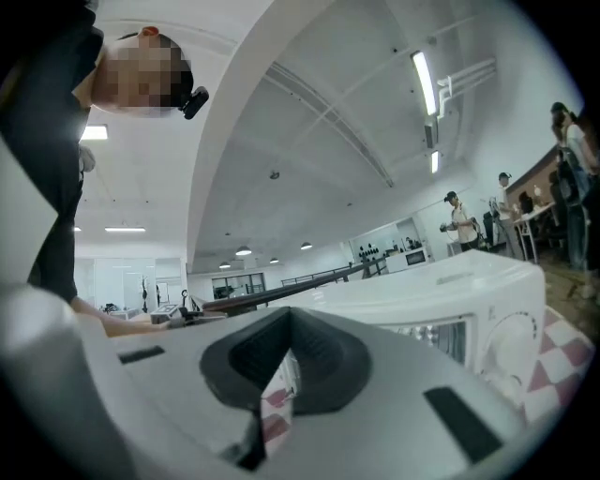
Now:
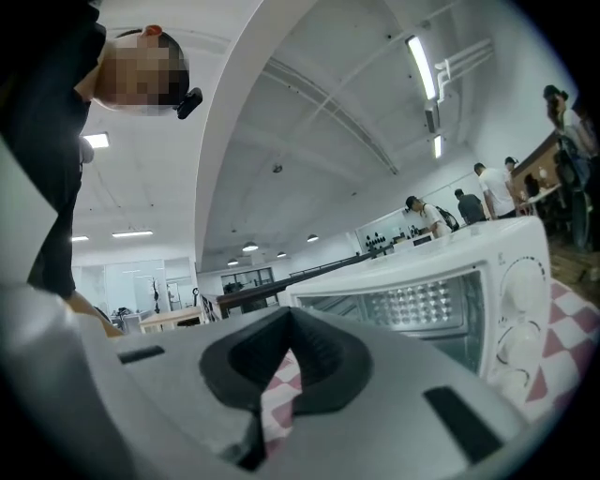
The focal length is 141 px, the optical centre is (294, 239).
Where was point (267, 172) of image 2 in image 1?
[264, 178]
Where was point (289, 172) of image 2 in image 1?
[286, 179]
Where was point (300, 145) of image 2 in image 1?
[299, 153]
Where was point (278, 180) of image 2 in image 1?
[275, 186]
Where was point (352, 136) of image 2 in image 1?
[350, 147]
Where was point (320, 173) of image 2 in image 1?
[316, 182]
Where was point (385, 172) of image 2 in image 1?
[381, 185]
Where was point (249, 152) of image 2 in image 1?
[248, 156]
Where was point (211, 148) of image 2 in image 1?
[208, 151]
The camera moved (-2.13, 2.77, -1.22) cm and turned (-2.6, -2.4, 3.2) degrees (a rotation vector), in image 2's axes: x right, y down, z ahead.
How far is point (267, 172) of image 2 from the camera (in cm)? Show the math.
Match in image 1: (264, 178)
Lens distortion: small
With the camera's turn undone = (264, 178) rotated by (2.6, 2.4, -3.2) degrees = (266, 172)
Disparity in x = 266 − 267 = -1 px, too small to triangulate
Estimated depth ≈ 335.5 cm
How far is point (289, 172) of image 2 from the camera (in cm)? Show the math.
Match in image 1: (286, 179)
Lens distortion: small
With the camera's turn undone = (286, 179) rotated by (2.6, 2.4, -3.2) degrees = (288, 172)
Disparity in x = 288 − 289 = -1 px, too small to triangulate
Estimated depth ≈ 355.8 cm
